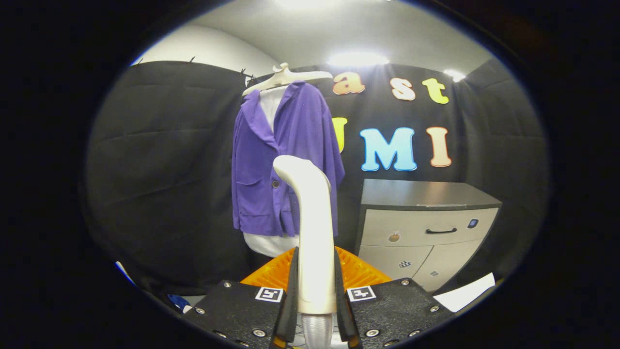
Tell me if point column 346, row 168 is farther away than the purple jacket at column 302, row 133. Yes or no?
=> yes
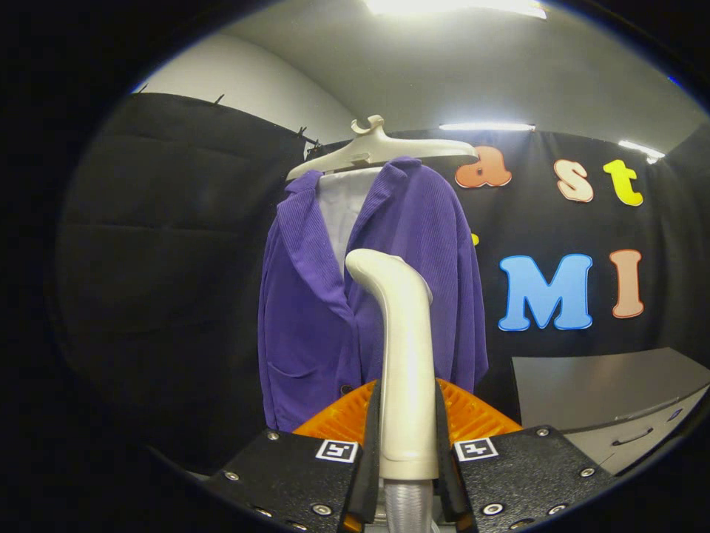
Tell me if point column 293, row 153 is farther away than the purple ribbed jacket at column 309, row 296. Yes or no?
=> yes
